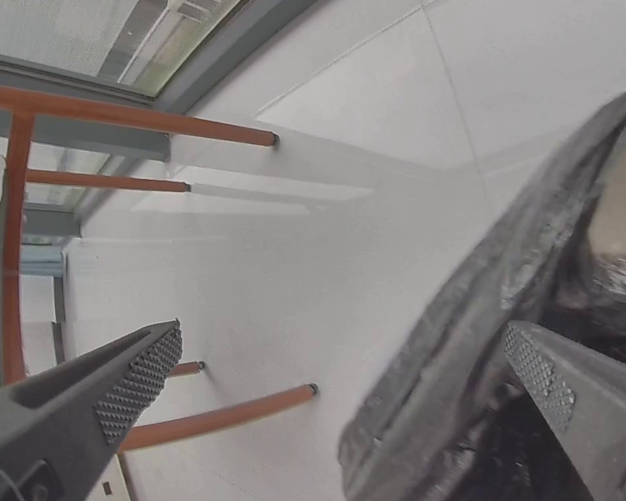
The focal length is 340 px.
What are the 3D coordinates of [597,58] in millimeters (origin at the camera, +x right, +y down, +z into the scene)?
(288, -175, 235)

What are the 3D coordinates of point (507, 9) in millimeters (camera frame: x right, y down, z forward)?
(225, -265, 287)

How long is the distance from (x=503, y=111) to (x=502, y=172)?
6.8 cm

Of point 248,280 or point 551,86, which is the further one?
point 248,280

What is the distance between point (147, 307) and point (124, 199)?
442mm

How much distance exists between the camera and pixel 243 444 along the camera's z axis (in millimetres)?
704

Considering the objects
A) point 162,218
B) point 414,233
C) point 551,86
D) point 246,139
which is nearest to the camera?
point 551,86

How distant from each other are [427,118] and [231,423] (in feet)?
1.493

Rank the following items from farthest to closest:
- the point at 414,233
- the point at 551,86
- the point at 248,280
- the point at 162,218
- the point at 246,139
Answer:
the point at 162,218 → the point at 248,280 → the point at 246,139 → the point at 414,233 → the point at 551,86

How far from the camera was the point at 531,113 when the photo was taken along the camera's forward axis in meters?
0.294

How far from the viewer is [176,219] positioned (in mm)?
874

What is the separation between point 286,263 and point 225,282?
198mm

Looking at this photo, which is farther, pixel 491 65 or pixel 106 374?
pixel 491 65

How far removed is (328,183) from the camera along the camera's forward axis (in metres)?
0.498

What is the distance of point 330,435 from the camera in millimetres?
532

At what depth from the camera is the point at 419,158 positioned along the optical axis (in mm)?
393

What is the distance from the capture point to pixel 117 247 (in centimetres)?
128.8

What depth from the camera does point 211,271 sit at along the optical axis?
751 mm

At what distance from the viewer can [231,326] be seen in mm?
705

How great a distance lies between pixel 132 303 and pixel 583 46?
4.459 ft

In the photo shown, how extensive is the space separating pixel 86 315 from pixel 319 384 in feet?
6.135

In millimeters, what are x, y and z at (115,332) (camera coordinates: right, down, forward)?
(-821, 371, 1355)
